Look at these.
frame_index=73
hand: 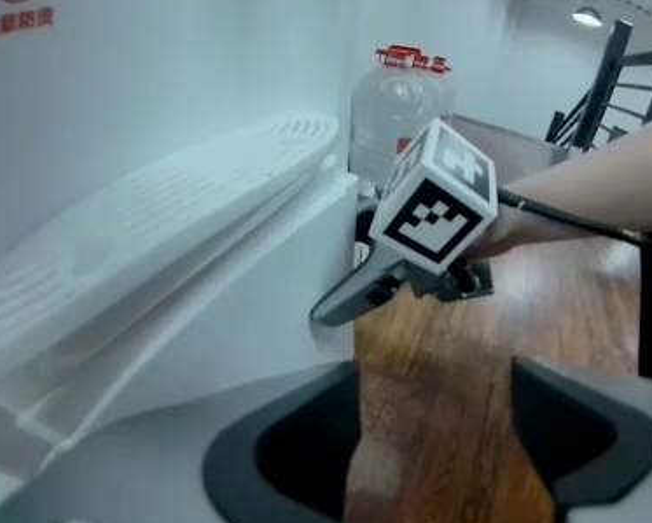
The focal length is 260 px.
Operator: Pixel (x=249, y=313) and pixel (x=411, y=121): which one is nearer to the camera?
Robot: pixel (x=249, y=313)
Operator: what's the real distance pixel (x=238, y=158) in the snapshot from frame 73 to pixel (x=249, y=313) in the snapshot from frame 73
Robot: 3.8 inches
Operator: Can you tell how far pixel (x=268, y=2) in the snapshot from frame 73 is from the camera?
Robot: 4.6 inches
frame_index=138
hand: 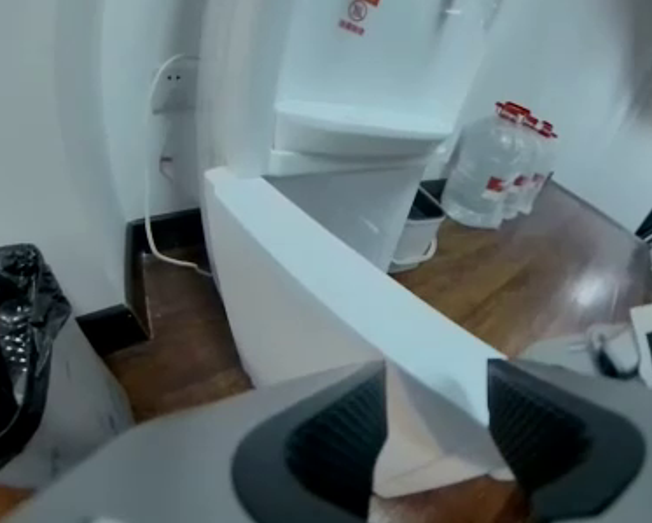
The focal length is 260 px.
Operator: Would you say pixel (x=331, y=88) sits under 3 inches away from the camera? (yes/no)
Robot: no
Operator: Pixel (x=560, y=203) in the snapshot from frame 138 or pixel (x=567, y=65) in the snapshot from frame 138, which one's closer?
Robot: pixel (x=567, y=65) in the snapshot from frame 138
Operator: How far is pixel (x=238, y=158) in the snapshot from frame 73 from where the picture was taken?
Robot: 4.9 inches
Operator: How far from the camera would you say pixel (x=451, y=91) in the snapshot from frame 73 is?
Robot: 37.3 inches
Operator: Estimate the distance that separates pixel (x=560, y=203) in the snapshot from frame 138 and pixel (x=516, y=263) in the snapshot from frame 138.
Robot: 47.8 inches
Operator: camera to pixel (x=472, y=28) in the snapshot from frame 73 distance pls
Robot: 54.2 inches
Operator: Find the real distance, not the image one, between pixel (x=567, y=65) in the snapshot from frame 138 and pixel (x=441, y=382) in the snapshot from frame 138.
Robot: 70.4 inches
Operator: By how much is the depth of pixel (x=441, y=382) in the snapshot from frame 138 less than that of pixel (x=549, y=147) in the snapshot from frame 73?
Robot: 53.2 inches
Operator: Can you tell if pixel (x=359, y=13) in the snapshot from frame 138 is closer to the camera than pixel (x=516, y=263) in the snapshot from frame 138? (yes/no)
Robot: yes
